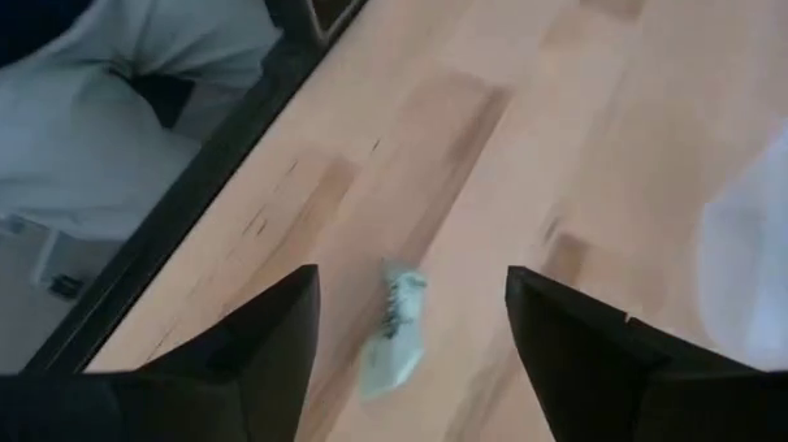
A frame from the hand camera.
If this photo were rotated 180 degrees, would the sachet at (395, 332) end up to the right or left of the black frame rail at (203, 196)? Left
Scanning the image from right to left, would you reach the black frame rail at (203, 196) before or after the gripper? After
